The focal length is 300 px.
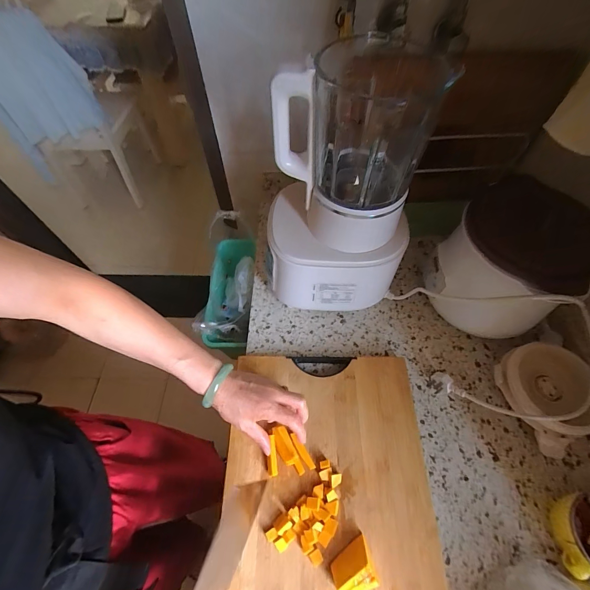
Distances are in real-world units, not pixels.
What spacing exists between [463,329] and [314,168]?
1.322 ft

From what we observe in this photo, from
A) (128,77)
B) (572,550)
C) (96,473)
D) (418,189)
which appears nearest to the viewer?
(96,473)

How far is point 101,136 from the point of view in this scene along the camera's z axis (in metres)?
1.525

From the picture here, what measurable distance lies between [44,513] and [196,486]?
436 mm

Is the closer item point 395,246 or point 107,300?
point 107,300

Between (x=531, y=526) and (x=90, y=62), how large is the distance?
227.1cm

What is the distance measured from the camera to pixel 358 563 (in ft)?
1.212

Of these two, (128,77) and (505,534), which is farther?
(128,77)

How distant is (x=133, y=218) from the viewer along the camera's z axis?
6.769 feet

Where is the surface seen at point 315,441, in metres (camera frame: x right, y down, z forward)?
(0.031, 0.225, 0.464)

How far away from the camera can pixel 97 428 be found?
0.416 metres

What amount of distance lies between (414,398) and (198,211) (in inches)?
78.18

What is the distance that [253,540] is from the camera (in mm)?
398

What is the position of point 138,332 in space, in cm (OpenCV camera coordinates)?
(-19.4, 4.6, 37.5)

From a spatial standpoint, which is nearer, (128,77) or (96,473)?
(96,473)

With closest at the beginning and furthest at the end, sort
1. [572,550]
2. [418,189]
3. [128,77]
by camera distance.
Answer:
[572,550] < [418,189] < [128,77]

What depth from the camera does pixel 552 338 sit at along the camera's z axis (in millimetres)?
551

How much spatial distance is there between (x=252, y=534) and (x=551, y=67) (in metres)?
0.883

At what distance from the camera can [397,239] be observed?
47.6cm

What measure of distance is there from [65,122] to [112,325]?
151.0 cm

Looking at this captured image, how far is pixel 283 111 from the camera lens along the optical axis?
0.357 meters

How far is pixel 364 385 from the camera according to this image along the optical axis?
0.503 metres

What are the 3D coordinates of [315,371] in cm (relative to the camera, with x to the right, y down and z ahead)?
(3.7, 13.7, 54.1)
